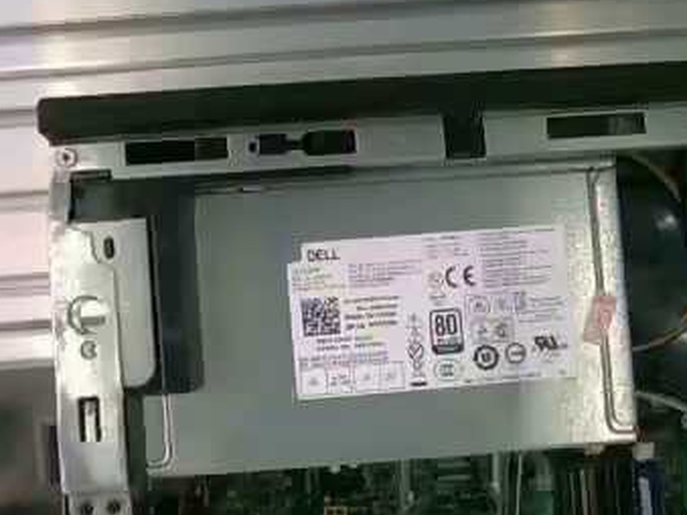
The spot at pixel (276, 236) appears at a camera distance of 22.0 centimeters.
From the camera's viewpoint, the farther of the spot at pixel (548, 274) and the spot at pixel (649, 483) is the spot at pixel (649, 483).
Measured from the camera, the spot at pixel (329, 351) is 21.8 centimeters away.
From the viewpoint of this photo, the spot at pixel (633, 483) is 35.5 centimeters away.
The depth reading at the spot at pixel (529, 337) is 22.4 centimeters.
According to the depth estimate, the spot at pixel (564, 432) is 22.2 centimeters from the camera.
